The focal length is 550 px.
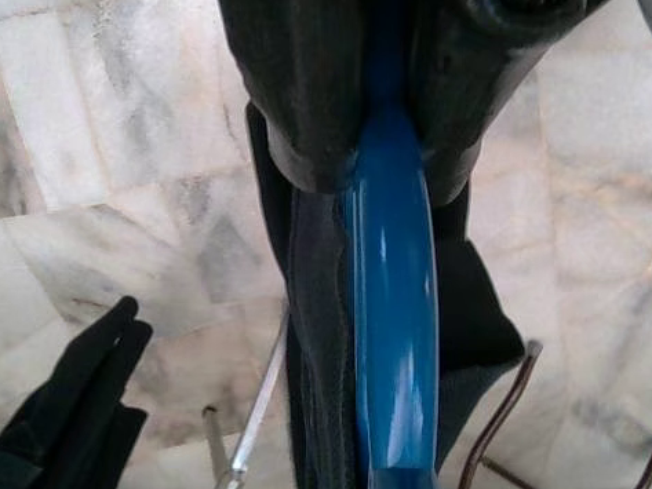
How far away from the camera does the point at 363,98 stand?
72mm

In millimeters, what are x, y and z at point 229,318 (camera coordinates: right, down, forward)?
(-182, 140, 1050)

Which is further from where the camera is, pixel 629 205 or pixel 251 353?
pixel 251 353

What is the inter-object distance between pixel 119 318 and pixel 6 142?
0.336 meters

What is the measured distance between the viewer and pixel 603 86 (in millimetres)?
757

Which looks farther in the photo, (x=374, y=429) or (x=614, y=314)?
(x=614, y=314)

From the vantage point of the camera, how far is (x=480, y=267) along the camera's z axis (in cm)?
14.1

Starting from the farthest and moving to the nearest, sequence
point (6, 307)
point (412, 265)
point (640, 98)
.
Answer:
point (6, 307) > point (640, 98) > point (412, 265)

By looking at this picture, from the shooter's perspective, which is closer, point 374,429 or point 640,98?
point 374,429

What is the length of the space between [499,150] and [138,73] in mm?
543

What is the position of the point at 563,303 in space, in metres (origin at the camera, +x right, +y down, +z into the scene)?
(0.422, 0.105, 0.977)

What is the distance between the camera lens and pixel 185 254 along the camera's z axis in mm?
973

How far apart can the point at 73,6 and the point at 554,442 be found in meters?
1.207

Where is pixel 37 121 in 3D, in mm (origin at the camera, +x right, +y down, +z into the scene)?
(-446, -190, 856)

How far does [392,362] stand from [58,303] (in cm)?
112.2

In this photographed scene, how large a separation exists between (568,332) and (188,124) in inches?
29.98

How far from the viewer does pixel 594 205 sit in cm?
86.4

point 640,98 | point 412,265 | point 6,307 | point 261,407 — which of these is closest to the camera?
point 412,265

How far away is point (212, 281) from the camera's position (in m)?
1.004

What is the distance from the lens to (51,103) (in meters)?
0.837

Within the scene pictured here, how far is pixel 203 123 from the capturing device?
83.4 cm

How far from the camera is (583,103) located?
2.539 feet

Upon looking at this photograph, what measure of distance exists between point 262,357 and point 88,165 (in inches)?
18.94
